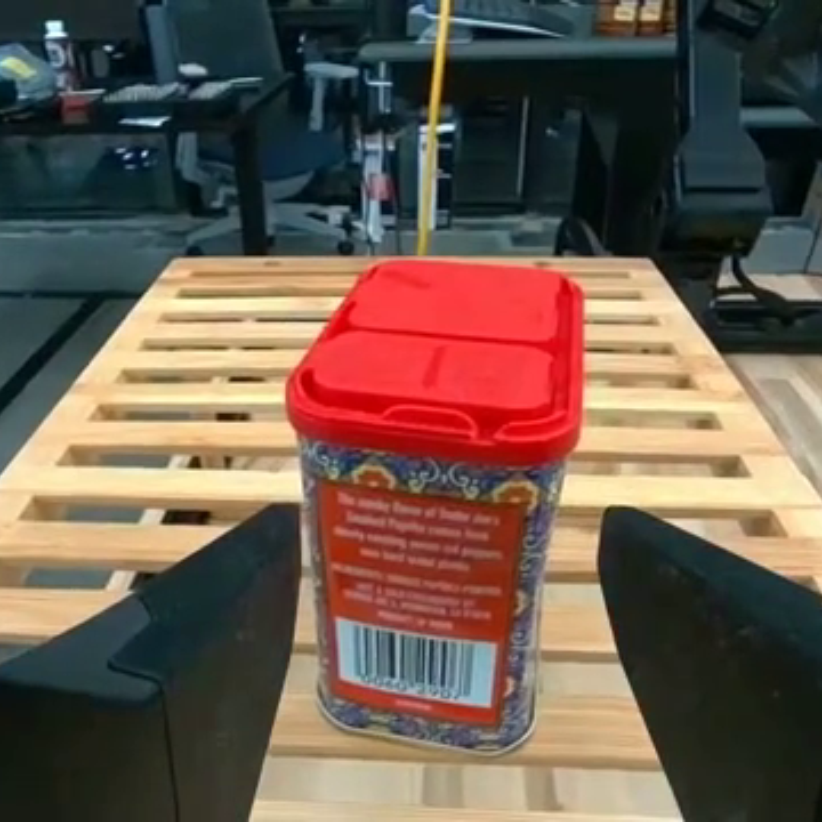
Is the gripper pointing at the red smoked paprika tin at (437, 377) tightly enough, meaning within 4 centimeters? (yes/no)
Yes

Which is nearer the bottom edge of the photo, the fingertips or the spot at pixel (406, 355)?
The fingertips are nearer the bottom of the photo than the spot at pixel (406, 355).

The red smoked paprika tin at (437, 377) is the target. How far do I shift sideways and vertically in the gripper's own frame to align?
The alignment correction needed for the red smoked paprika tin at (437, 377) in the tool frame is 0.1 centimeters right and 2.0 centimeters up.

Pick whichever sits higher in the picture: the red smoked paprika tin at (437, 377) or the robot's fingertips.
The red smoked paprika tin at (437, 377) is higher in the picture.

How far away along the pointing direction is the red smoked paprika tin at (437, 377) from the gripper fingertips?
For the fingertips to be even with the red smoked paprika tin at (437, 377), the arm must advance 2.0 centimeters.

